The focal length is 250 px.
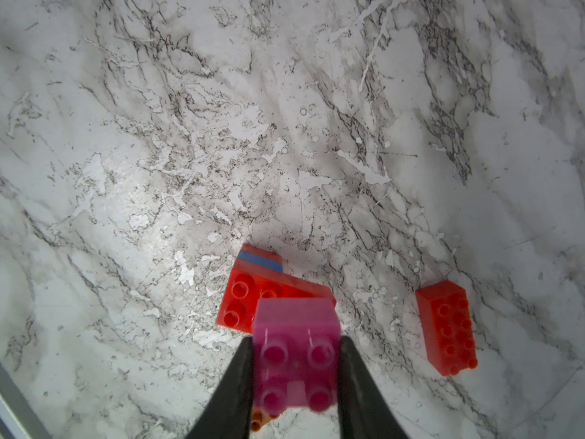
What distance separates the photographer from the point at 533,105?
20.6cm

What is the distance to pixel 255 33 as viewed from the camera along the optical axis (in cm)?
17.8

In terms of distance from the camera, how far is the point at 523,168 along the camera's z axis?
8.33 inches

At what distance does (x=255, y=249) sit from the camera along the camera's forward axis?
189 mm

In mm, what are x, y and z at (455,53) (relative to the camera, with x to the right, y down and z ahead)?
(134, -127, 195)

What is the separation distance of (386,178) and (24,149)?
264mm

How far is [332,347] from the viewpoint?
8.6 centimetres

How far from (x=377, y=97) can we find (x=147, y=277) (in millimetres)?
222

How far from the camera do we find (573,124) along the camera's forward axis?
8.34 inches

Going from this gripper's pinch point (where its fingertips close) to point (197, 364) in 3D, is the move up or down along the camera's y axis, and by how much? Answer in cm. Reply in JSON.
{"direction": "down", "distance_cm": 6.0}

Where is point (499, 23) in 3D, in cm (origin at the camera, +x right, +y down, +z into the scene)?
(17.2, -15.1, 19.6)

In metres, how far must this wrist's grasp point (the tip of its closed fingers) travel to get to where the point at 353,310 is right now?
0.126

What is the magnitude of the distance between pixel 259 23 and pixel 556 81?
0.257 m

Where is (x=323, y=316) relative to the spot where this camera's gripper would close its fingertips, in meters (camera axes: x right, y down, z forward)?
(0.009, -0.015, -0.006)

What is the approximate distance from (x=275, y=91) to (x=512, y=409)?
0.351m

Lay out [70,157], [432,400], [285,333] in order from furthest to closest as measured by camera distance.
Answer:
[432,400]
[70,157]
[285,333]

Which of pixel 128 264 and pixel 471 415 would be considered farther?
pixel 471 415

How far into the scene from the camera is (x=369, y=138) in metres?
0.195

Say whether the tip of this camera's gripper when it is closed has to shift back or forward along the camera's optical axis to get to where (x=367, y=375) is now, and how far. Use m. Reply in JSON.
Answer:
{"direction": "back", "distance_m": 0.023}

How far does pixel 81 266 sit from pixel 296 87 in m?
0.202

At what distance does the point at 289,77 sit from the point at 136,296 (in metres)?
0.194

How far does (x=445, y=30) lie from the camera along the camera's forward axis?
19.2 centimetres

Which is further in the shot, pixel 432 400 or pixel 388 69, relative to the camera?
pixel 432 400

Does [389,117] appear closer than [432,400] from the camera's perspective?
Yes

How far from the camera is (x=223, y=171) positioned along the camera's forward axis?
0.613 feet

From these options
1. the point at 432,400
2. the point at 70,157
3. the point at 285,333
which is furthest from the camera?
the point at 432,400

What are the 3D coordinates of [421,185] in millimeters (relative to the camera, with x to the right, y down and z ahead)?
(109, -27, 204)
